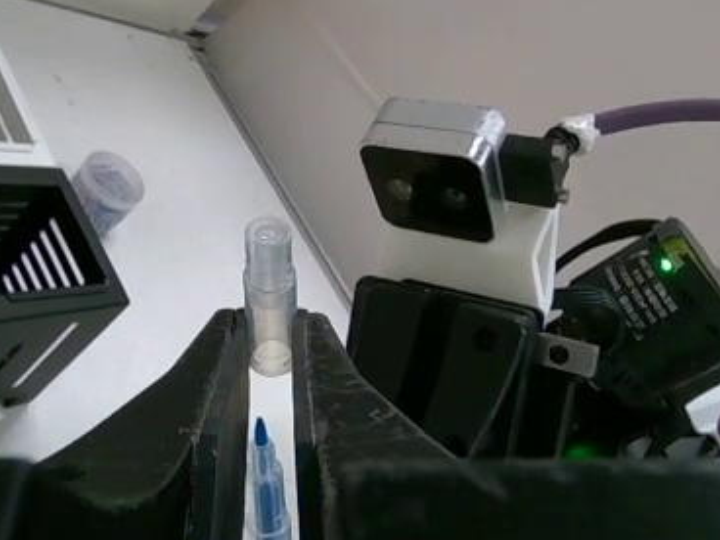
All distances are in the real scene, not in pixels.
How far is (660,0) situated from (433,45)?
253 mm

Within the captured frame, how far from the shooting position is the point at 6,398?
486 millimetres

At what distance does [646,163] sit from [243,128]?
489 mm

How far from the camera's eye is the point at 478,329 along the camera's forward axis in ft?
0.752

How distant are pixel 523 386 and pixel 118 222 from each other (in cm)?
50.5

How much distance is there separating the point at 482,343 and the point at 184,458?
0.163 metres

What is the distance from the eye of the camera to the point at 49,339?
436 millimetres

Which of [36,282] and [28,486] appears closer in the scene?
[28,486]

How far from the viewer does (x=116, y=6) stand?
2.975 feet

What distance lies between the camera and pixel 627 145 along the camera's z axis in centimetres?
81.1

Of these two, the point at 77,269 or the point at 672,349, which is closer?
the point at 672,349

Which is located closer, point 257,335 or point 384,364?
point 257,335

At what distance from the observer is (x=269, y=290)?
0.140 meters

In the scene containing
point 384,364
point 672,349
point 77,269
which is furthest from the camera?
point 77,269

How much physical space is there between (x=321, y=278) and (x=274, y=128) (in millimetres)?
252

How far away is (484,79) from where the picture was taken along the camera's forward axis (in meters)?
0.879

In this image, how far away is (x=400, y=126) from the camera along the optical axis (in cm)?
23.6

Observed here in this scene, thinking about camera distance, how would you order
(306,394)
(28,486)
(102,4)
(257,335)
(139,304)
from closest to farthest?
(28,486)
(306,394)
(257,335)
(139,304)
(102,4)

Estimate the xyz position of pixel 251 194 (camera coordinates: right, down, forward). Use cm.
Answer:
(-12.9, -8.9, 89.6)

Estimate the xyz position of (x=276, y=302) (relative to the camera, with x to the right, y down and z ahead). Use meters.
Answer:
(-0.015, 0.006, 0.140)

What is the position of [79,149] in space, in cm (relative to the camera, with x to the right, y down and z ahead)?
(-26.9, -11.5, 71.2)

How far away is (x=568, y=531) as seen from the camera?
0.033 meters

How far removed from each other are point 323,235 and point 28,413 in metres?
0.534
